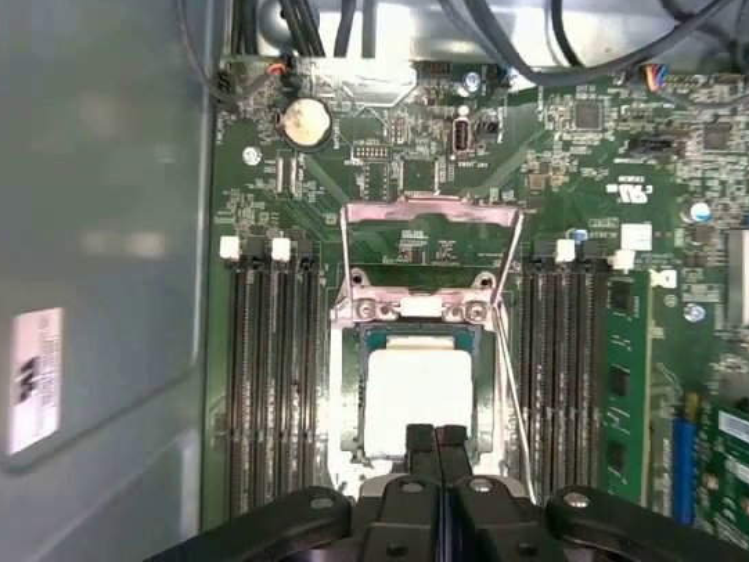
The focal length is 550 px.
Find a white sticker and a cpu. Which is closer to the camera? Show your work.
White sticker: at (35, 375), depth ≈ 12.3 cm
Cpu: at (416, 397), depth ≈ 22.6 cm
Compare the depths: 12.3 < 22.6
Answer: white sticker
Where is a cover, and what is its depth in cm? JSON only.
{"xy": [416, 305], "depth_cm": 23.0}
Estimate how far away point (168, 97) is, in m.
0.19
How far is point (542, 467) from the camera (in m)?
0.23
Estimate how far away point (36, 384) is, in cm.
12.4
